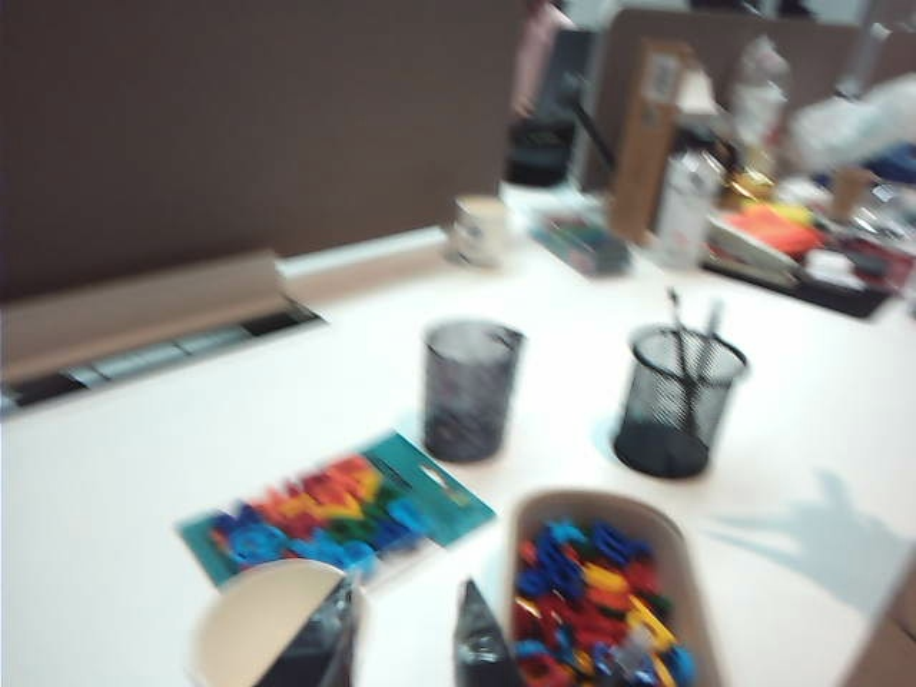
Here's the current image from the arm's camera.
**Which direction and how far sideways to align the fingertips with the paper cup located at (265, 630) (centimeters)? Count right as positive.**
-9.0

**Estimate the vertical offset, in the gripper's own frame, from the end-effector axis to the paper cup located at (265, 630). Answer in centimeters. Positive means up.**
-19.2

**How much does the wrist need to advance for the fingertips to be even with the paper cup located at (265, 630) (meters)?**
0.142

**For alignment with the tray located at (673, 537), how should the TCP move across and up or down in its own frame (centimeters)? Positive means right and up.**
+13.2, -22.0

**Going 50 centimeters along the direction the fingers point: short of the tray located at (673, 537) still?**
nope

